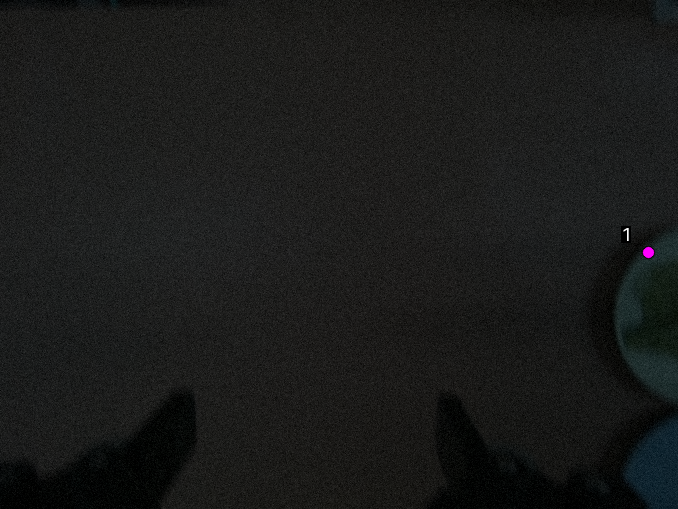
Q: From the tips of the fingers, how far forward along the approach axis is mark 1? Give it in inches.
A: 11.0
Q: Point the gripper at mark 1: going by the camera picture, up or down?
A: up
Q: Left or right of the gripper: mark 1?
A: right
